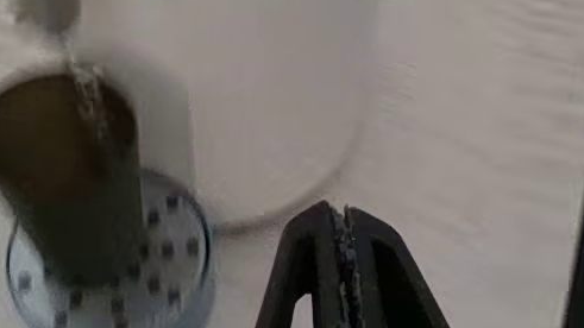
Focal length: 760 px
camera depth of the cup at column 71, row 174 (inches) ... 14.9
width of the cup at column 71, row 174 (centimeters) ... 6.9
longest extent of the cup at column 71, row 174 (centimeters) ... 10.8
